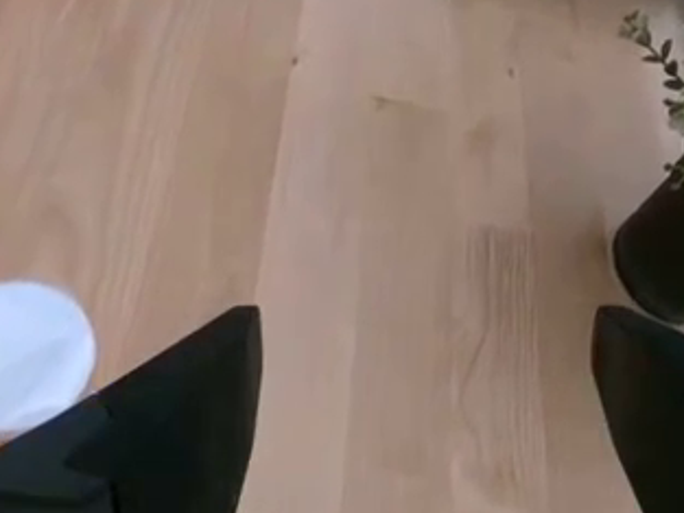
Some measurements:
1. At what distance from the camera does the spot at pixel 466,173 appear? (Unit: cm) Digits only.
37.6
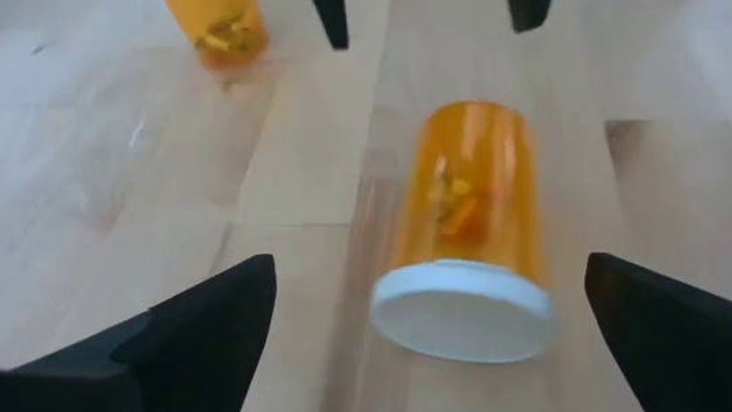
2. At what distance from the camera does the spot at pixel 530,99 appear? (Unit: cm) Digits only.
17.9
